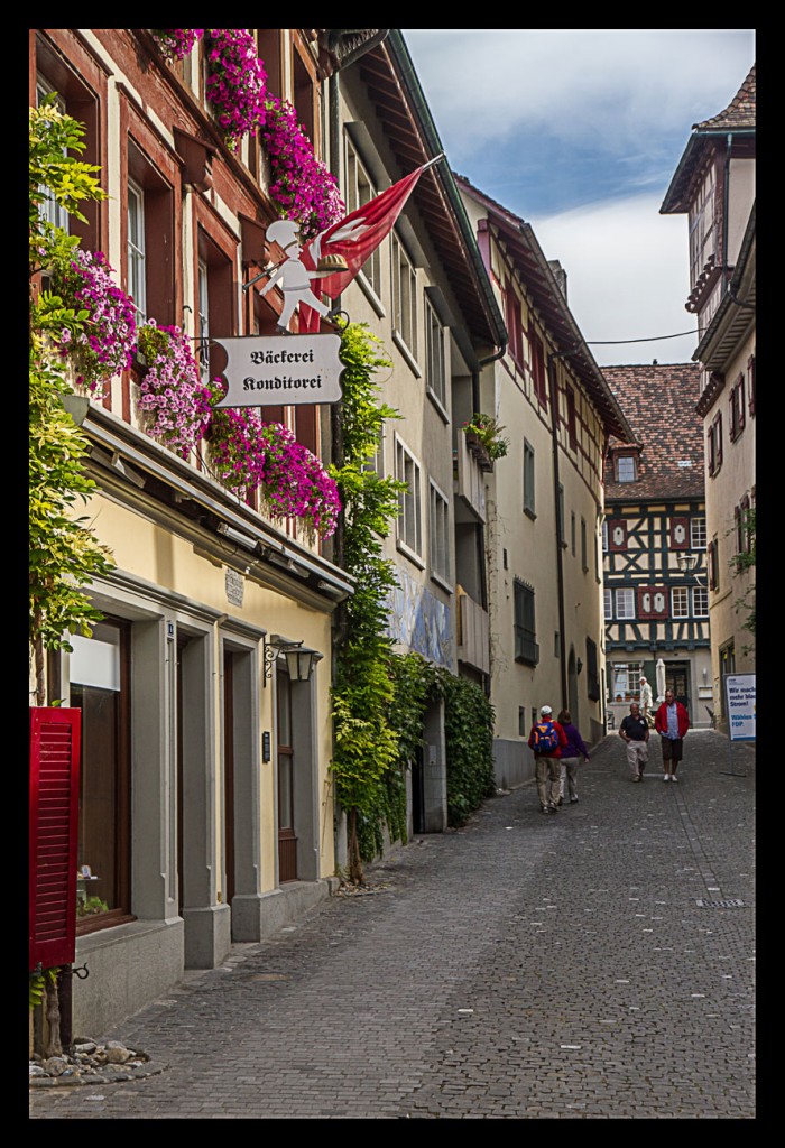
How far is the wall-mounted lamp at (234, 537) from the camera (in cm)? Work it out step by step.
Edges: (218, 526), (256, 547)
Physical span ~ 33.4 cm
Span in the image = sqrt((256 - 218)**2 + (547 - 526)**2) = 43 px
Focal length ~ 1670 px
Depth = focal length * physical span / span in the image = 1670 * 33.4 / 43 = 1297.2 cm
